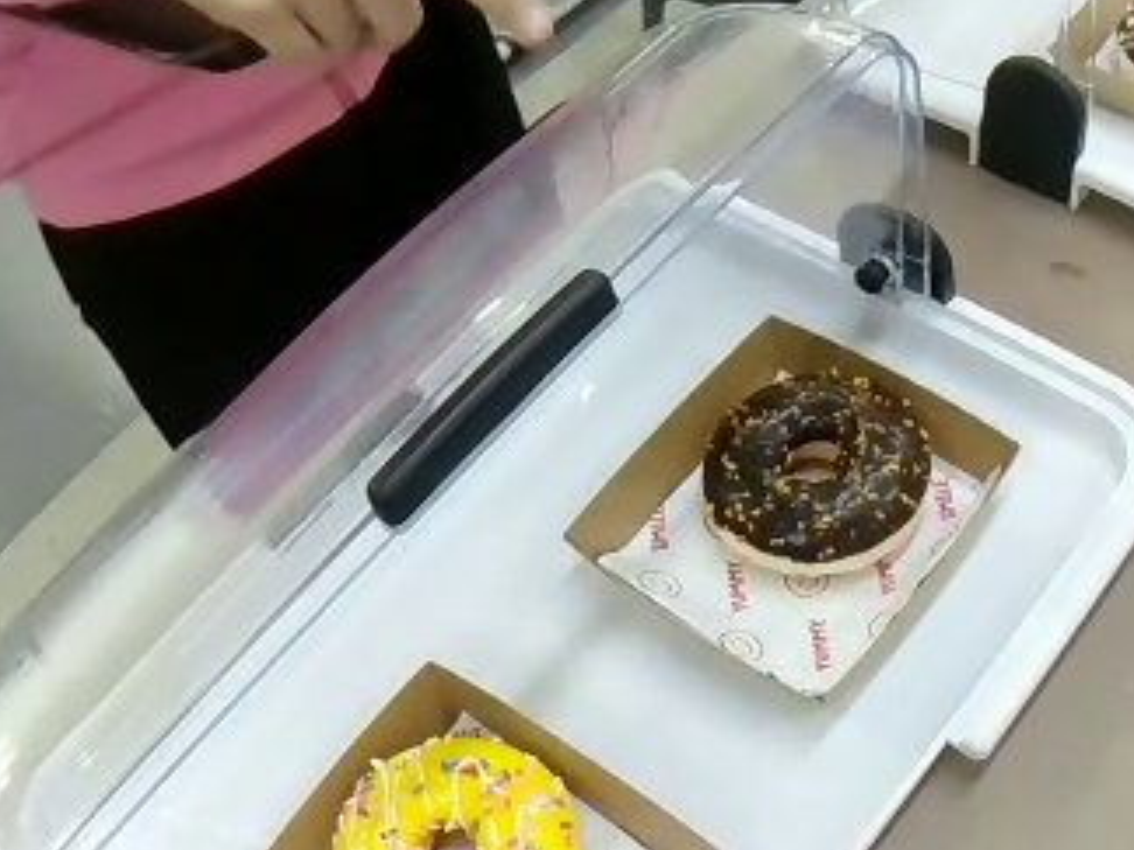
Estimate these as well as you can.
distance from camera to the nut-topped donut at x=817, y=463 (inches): 20.8
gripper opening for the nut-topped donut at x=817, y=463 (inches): 3.6
